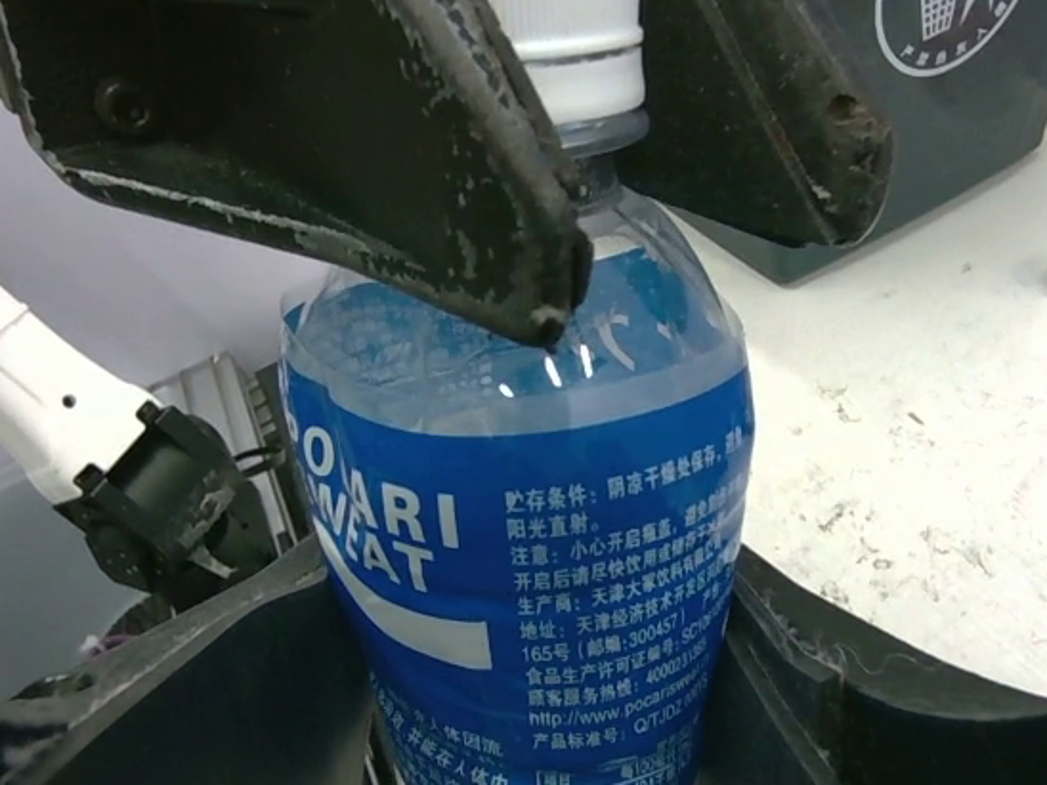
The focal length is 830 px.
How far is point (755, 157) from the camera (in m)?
0.089
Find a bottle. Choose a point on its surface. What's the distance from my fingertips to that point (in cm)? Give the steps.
Where the fingertips would meet: at (527, 534), depth ≈ 14.9 cm
Bottle: at (524, 476), depth ≈ 8.0 cm
Forward = object depth - fingertip depth = 8.0 - 14.9 = -6.9 cm
Right of the fingertips ≈ 0.1 cm
Down from the fingertips ≈ -1.4 cm
Distance = √(forward² + right² + down²) = √((-6.9)² + 0.1² + (-1.4)²) = 7.0 cm
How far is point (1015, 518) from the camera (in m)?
0.447
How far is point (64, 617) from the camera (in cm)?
58.2
